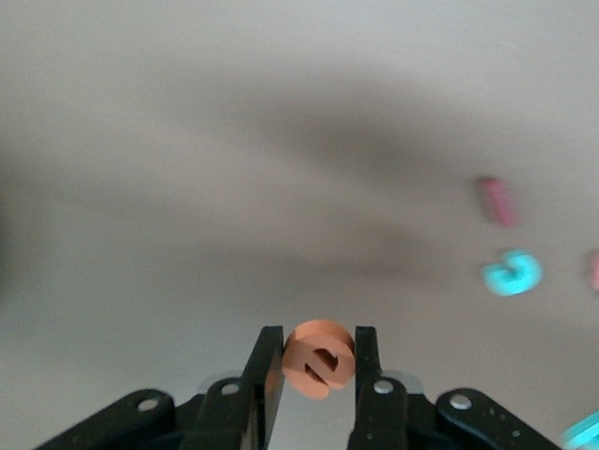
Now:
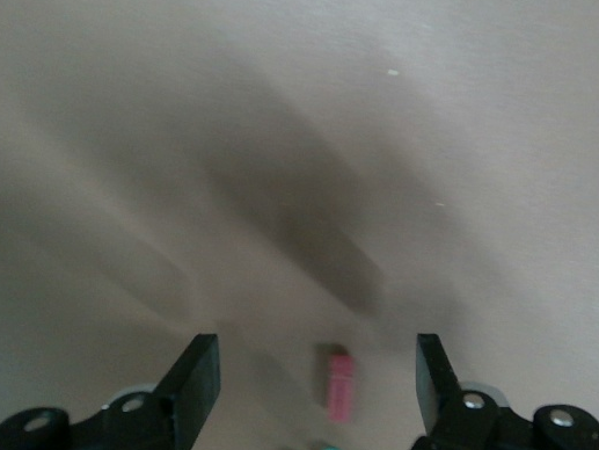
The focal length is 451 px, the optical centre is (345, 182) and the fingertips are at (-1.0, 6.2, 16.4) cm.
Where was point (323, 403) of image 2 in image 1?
[495, 218]
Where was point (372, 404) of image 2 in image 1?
[531, 204]
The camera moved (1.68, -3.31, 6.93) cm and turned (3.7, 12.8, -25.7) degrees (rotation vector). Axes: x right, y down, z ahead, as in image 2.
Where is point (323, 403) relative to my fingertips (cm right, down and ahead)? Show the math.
Match in image 1: (495, 218)
Lens distortion: small
Without the rotation = (495, 218) rotated by (-3.7, -12.8, 25.7) degrees = (358, 283)
Parallax in y = 283 - 403 = -120 px
Pixels from centre = 283 - 182 = 101 px
Depth = (focal length · move down - pixels from centre · move ahead) / parallax = (451 · (-3.31) - 101 · 6.93) / (-120) = (-1492.81 - 699.93) / (-120) = -2192.74 / (-120) = 18.3 cm
Right of the camera = (x - centre x) · depth / focal length = (323 - 345) · 18.3 / 451 = -0.9 cm
Down from the camera = (y - centre y) · depth / focal length = (403 - 182) · 18.3 / 451 = 9.0 cm
Offset = (right, down, depth) - fingertips = (-0.9, 9.0, 18.3) - (-1.0, 6.2, 16.4) = (0.1, 2.8, 1.9) cm
Between the fingers? no
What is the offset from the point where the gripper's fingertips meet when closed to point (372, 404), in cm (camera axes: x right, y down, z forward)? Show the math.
Match in image 1: (531, 204)
Lens distortion: small
Without the rotation = (531, 204) rotated by (-3.7, -12.8, 25.7) degrees = (393, 284)
Parallax in y = 284 - 404 = -120 px
Pixels from centre = 284 - 182 = 102 px
Depth = (focal length · move down - pixels from centre · move ahead) / parallax = (451 · (-3.31) - 102 · 6.93) / (-120) = (-1492.81 - 706.86) / (-120) = -2199.67 / (-120) = 18.3 cm
Right of the camera = (x - centre x) · depth / focal length = (372 - 345) · 18.3 / 451 = 1.1 cm
Down from the camera = (y - centre y) · depth / focal length = (404 - 182) · 18.3 / 451 = 9.0 cm
Offset = (right, down, depth) - fingertips = (1.1, 9.0, 18.3) - (-1.0, 6.2, 16.4) = (2.1, 2.8, 1.9) cm
Between the fingers? no
